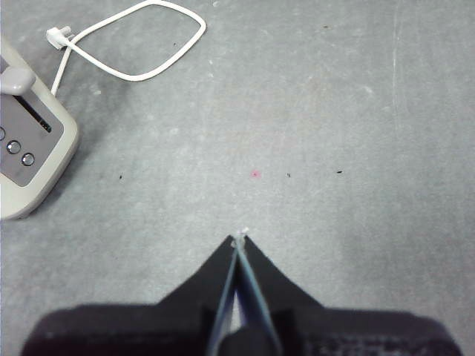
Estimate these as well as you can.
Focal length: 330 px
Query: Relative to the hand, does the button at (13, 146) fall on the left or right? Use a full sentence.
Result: To grasp the button at (13, 146), the jaws have to slide left.
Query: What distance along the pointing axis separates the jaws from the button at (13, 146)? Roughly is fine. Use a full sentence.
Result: Along the tool axis, the button at (13, 146) sits beyond the tool tip by 20 cm.
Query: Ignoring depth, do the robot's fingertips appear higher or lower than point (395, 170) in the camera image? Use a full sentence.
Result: In the camera image, the robot's fingertips appear lower than point (395, 170).
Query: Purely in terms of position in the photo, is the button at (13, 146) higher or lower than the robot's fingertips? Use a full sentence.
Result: The button at (13, 146) is higher in the photo.
